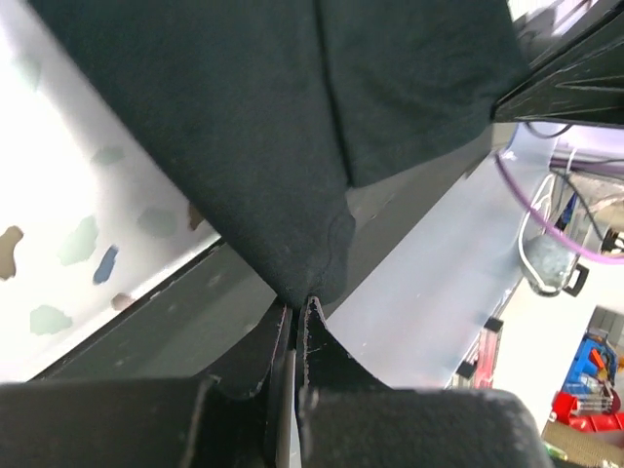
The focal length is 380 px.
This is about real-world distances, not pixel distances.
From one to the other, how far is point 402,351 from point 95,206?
360 mm

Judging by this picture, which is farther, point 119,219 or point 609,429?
point 609,429

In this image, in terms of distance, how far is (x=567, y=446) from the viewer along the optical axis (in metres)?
1.981

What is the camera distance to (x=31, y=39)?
0.373 ft

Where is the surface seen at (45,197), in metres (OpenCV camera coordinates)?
(-0.094, -0.014, 0.129)

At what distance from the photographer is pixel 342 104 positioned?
0.705 feet

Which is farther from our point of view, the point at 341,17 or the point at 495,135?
the point at 495,135

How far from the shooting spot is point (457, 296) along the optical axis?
0.511 m

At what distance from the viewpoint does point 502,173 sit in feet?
1.599

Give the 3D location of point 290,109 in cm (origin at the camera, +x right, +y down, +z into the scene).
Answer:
(-1.4, -6.4, 19.1)

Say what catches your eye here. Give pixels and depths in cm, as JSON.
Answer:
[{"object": "black t-shirt", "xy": [293, 128], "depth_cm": 19.5}]

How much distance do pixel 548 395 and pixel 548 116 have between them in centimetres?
229.8

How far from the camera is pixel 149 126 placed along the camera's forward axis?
144 millimetres

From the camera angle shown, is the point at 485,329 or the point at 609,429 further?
the point at 609,429

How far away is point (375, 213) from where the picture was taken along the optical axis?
0.935ft

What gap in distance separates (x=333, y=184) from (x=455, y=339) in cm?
44.2

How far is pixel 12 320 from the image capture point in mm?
133

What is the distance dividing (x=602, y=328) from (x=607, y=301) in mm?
212
